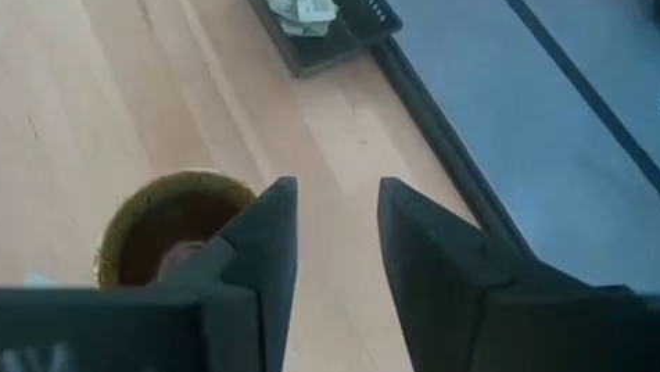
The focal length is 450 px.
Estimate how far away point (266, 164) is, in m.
0.392
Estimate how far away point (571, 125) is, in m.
1.578
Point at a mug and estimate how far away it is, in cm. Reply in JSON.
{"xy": [175, 228], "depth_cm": 31.4}
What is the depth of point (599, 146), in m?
1.563
